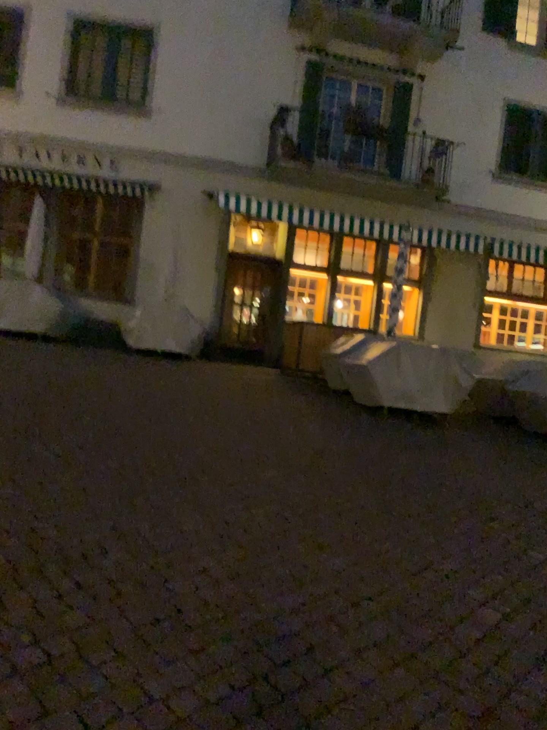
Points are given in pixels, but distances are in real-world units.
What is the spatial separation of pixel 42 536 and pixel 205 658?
3.67 ft

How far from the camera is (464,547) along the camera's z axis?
332 centimetres

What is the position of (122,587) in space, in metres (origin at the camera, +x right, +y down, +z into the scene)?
(-0.60, 0.91, 2.41)

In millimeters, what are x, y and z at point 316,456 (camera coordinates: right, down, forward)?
(349, 789, 4828)

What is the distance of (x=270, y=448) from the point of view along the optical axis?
475cm

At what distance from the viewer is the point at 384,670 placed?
2.08 metres

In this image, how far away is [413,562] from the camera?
3037 millimetres

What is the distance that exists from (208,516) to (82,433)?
1.30 m

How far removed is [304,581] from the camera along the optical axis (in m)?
2.68

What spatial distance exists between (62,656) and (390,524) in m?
2.12

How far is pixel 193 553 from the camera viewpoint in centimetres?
279

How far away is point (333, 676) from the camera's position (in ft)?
6.48

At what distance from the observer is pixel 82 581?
241 centimetres

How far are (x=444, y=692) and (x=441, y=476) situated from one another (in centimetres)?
290

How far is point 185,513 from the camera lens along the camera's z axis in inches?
127

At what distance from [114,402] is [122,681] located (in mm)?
3309

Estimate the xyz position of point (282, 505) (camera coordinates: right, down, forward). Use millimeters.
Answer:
(57, 881, 3619)
